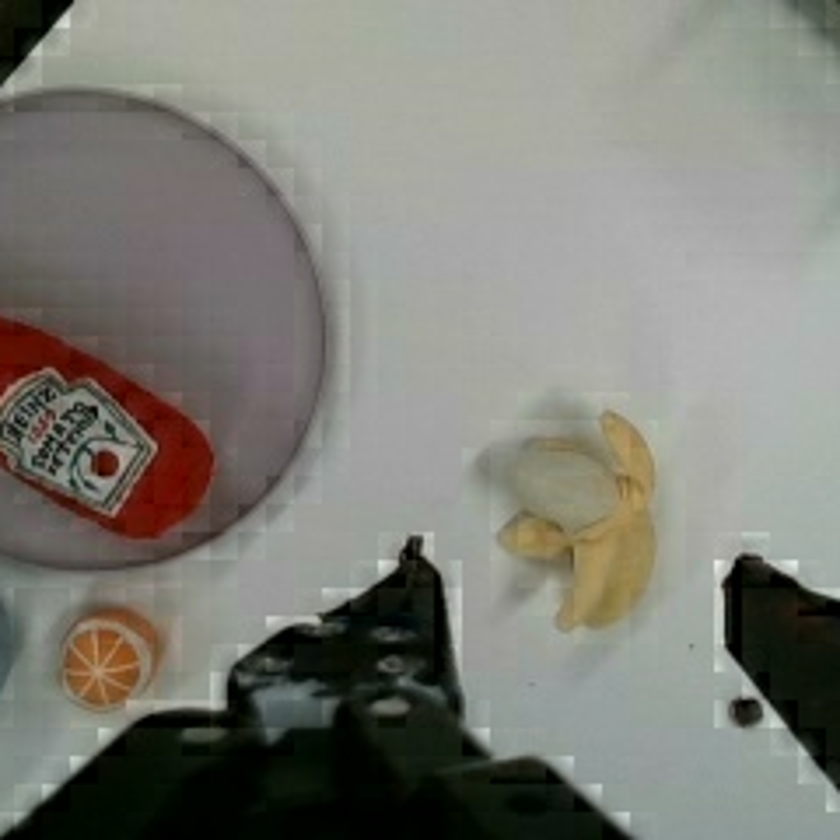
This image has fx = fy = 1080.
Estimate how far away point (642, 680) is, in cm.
58.6
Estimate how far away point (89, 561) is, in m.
0.569
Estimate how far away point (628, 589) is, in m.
0.582
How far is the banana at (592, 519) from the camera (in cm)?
57.1
